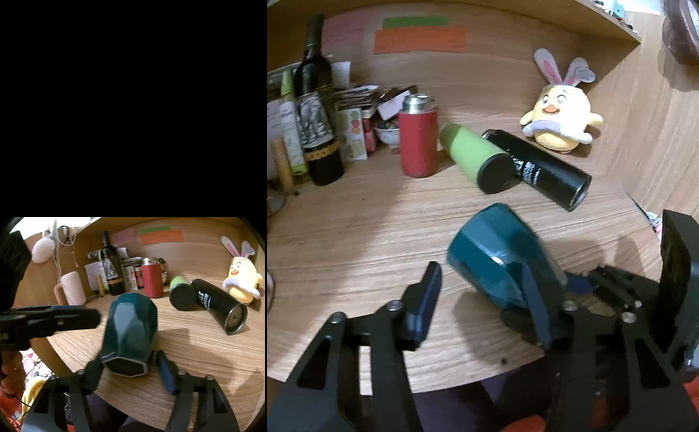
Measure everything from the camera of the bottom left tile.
Query: Which is further off, the pink mug located at (72, 289) or pixel (166, 392)?
A: the pink mug located at (72, 289)
B: pixel (166, 392)
Result: A
Query: What's the length of the vector from the pink mug located at (72, 289) to pixel (166, 392)?
A: 16.7 inches
B: 8.0 inches
C: 11.6 inches
D: 24.0 inches
Result: A
Query: At what distance from the camera does pixel (166, 404) appear?
A: 0.8 inches
B: 3.0 inches
C: 1.5 inches
Result: B
Query: What distance is there between pixel (209, 358) and the dark teal faceted cup located at (130, 329)?
A: 10.6 inches
B: 4.5 inches
C: 6.9 inches
D: 16.1 inches
Result: B
Query: Which is farther away in this picture, pixel (58, 340) or the dark teal faceted cup located at (130, 329)?
A: the dark teal faceted cup located at (130, 329)
B: pixel (58, 340)
Result: B
